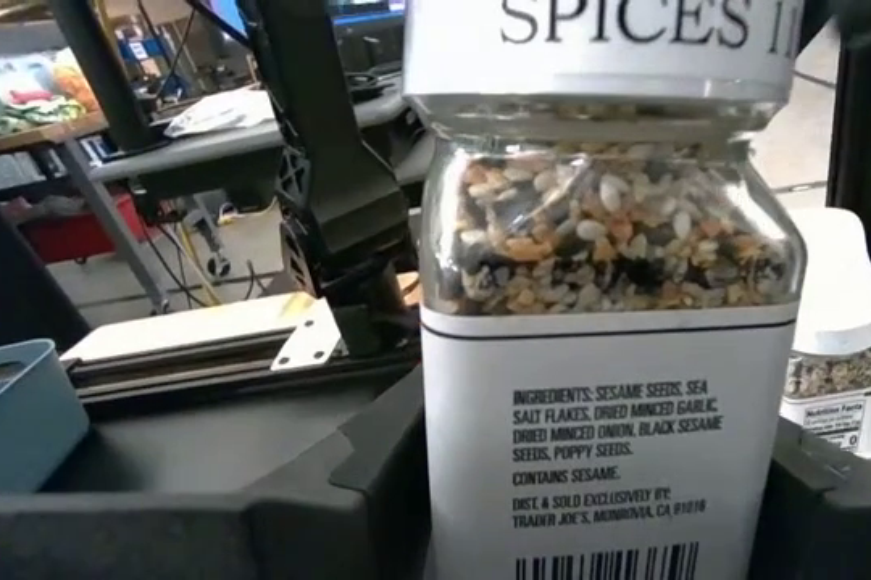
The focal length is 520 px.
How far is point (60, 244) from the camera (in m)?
2.555
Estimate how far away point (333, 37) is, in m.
0.307
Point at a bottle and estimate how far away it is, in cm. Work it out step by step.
Position in the image: (613, 255)
Edges: (425, 290), (799, 290)
Apparent size = 799 − 425 = 374 px
Real size ≈ 4.2 cm
Distance from the camera = focal length × real size / apparent size = 520 × 4.2 / 374 = 5.8 cm
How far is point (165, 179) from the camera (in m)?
0.741
